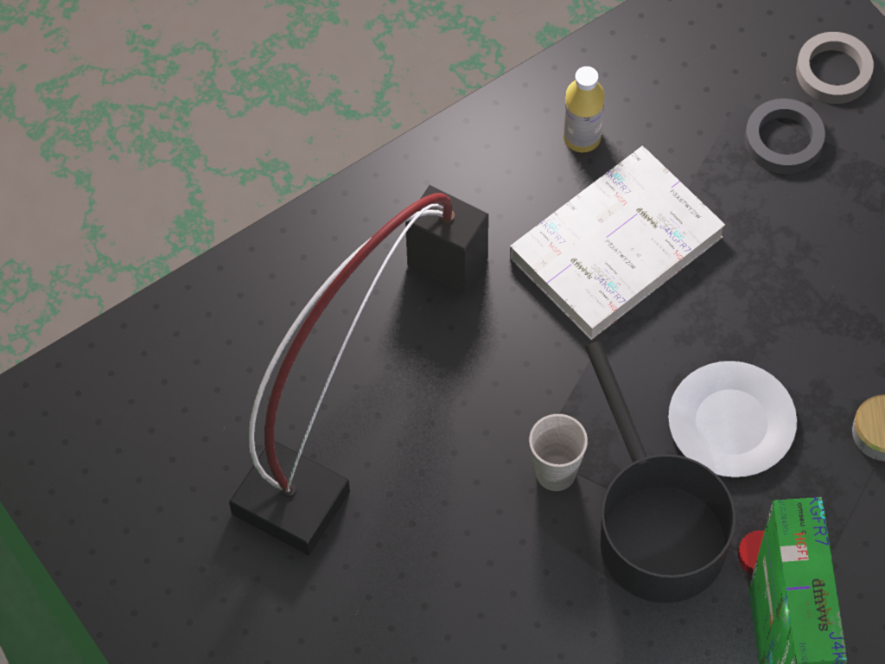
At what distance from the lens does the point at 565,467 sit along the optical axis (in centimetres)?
319.7

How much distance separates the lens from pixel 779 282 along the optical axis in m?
3.43

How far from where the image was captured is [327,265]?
3448mm

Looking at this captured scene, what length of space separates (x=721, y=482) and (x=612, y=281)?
35.4cm

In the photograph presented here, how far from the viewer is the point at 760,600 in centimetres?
312.3

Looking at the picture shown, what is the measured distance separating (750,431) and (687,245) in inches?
11.02

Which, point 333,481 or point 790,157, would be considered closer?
point 333,481

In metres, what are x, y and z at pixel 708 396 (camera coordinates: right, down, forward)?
(0.357, 0.086, 3.345)

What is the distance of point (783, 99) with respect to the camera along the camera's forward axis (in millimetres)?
3535

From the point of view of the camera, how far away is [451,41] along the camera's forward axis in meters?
4.72

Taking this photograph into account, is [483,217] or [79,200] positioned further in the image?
[79,200]

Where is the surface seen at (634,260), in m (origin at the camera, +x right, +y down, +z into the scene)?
(0.263, -0.097, 3.406)

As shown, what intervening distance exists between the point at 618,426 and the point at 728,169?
19.10 inches

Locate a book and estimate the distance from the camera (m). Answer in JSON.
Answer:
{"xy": [616, 242], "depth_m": 3.419}

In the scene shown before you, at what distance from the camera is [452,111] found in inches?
140.22

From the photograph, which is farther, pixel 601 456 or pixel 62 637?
pixel 601 456

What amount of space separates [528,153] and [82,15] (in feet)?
4.96

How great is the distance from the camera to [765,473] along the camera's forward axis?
3297 mm
